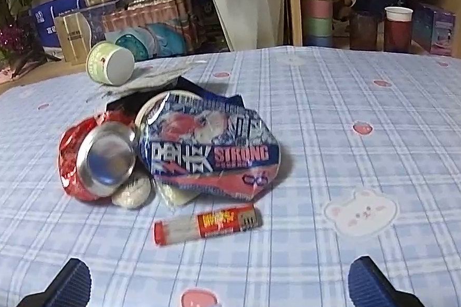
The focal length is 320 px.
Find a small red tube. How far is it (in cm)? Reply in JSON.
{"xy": [207, 224], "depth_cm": 25.3}
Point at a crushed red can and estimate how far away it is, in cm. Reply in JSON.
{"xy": [98, 162], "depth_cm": 26.5}
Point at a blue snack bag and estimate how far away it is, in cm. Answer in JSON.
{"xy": [215, 151], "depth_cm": 28.6}
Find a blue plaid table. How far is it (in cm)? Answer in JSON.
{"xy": [429, 162], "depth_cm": 29.0}
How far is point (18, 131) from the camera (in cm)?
48.6
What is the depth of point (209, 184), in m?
0.269
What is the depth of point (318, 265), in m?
0.219
